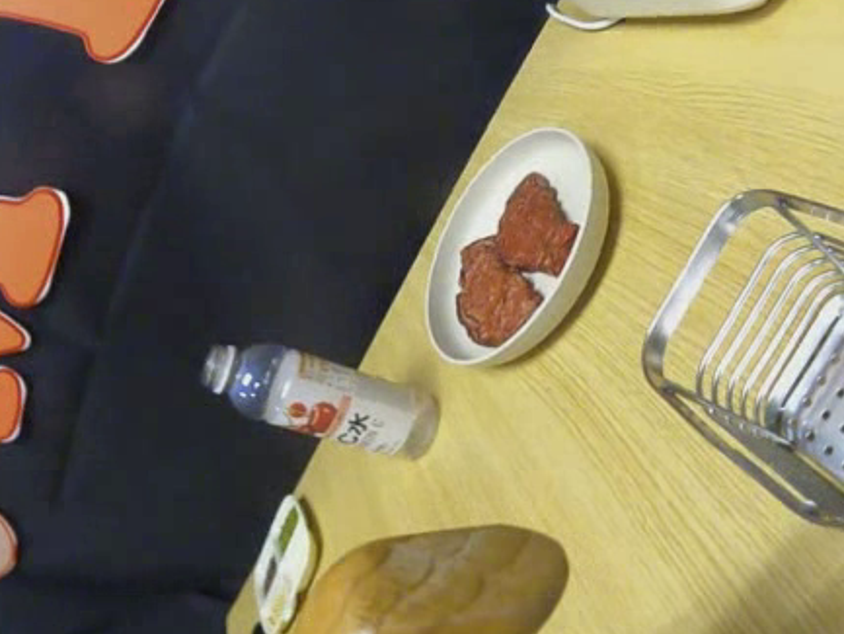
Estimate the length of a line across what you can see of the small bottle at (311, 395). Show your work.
Physical size: about 18.2 cm
Endpoints: (206, 365), (434, 430)
Size in pixels = sqrt((434 - 206)^2 + (430 - 365)^2) = 237 px
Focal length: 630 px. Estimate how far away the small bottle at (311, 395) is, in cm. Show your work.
Distance = focal length * physical size / size in pixels = 630 * 18.2 / 237 = 48.4 cm
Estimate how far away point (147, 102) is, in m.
0.540
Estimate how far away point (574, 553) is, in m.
0.311
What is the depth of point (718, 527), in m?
0.229
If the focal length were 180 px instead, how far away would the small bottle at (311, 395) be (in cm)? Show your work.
Distance = focal length * physical size / size in pixels = 180 * 18.2 / 237 = 13.8 cm
